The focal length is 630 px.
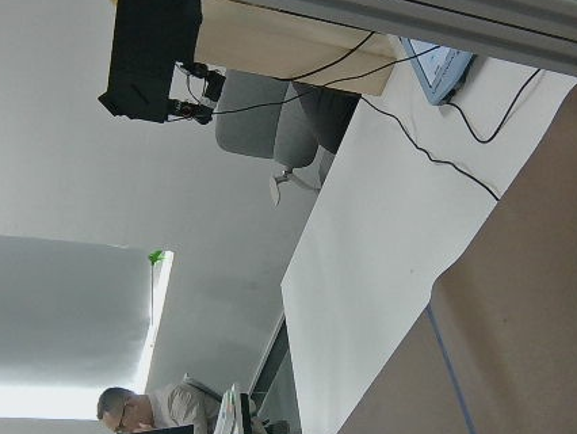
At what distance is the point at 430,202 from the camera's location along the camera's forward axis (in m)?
1.064

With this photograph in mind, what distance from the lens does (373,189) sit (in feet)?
4.248

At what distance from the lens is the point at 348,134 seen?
1.461m

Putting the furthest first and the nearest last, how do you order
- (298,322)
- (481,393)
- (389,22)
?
(298,322)
(481,393)
(389,22)

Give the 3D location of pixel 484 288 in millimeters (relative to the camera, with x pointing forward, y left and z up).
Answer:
(716, -225, -82)

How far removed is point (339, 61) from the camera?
48.97 inches

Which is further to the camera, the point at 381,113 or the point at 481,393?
the point at 381,113

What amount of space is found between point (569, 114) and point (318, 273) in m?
0.984

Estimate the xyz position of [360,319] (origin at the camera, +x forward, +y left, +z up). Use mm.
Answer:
(1278, -149, -210)

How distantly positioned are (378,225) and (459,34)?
2.460ft

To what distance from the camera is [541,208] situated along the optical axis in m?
0.638

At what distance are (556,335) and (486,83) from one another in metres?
0.472

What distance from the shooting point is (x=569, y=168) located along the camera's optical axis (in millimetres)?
606

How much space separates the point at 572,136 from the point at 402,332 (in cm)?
57.6

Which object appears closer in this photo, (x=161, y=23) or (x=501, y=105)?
(x=501, y=105)

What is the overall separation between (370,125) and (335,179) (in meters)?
0.202

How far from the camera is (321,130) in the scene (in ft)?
5.104

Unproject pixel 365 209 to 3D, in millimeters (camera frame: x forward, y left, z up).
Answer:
(1321, -162, 16)

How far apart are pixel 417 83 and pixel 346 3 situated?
70.4 cm

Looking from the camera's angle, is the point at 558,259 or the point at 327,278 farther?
the point at 327,278

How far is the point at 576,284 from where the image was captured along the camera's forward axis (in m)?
0.579

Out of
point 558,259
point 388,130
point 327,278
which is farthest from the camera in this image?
point 327,278

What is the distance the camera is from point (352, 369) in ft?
4.216
